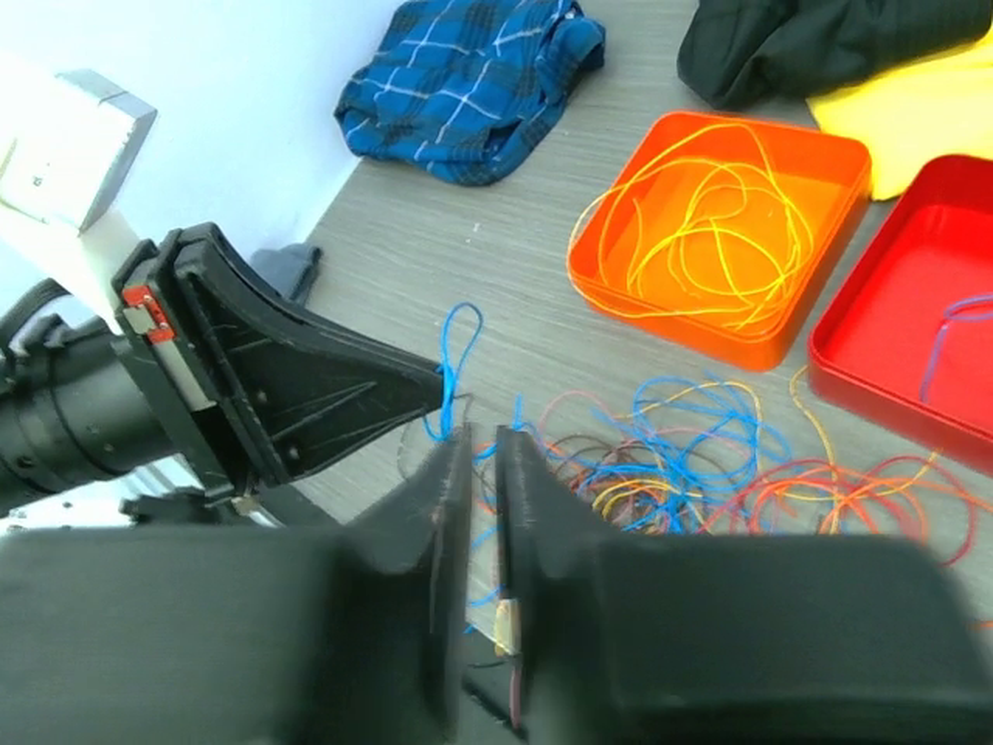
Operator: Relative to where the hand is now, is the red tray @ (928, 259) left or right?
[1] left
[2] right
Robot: [2]
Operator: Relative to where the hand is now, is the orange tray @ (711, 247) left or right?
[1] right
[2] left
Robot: [1]
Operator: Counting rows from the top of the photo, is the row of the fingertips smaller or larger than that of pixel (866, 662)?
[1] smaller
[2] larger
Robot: [1]
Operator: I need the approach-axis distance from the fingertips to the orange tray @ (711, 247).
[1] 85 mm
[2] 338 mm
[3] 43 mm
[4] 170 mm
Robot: [2]
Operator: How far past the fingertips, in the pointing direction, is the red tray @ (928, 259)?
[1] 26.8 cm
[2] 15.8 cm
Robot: [1]
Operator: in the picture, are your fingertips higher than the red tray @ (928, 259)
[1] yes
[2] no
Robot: [2]
